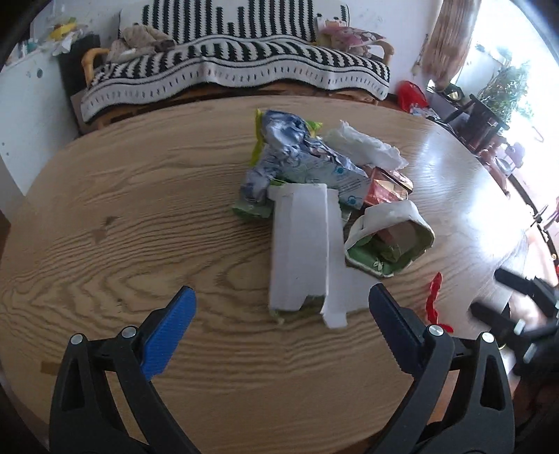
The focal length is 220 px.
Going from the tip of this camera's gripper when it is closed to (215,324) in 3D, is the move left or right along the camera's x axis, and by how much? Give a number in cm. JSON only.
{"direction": "left", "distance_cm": 5.0}

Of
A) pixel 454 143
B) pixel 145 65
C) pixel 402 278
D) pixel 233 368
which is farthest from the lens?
pixel 145 65

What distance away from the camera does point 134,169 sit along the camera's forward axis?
0.232 metres

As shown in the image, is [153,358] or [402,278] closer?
[153,358]

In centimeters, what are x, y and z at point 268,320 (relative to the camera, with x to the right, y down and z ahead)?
(-0.9, 7.3, 15.5)

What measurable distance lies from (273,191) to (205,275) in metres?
0.090

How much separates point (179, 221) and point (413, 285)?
245mm

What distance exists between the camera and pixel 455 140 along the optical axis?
46.6cm

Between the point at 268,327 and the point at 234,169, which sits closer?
the point at 268,327

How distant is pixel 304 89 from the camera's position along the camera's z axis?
89.0 cm

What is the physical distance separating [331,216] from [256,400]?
156mm

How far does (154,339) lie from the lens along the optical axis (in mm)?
62

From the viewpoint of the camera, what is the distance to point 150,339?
6.0 cm

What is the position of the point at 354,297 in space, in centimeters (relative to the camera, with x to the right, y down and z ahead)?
(6.1, 5.9, 16.4)

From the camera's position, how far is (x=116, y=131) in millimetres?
289

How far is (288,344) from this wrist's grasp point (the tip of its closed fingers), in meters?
0.057

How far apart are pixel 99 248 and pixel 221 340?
160 mm

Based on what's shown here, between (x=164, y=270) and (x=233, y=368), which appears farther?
(x=164, y=270)

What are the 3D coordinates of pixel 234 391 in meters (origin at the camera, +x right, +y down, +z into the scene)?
(-0.033, 0.120, 0.119)

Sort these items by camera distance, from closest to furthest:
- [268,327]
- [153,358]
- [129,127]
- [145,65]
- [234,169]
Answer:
[153,358]
[268,327]
[234,169]
[129,127]
[145,65]

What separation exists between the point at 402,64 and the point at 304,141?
7.901 feet

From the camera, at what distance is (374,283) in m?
0.172

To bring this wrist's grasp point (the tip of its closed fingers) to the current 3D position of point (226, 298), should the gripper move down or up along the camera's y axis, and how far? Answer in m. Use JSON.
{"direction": "down", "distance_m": 0.022}

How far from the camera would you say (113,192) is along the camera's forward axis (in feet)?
0.680

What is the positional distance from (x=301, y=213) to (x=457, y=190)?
1.150ft

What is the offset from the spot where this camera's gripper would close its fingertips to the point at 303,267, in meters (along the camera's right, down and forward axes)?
(0.017, -0.005, 0.023)

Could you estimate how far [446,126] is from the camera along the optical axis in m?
1.078
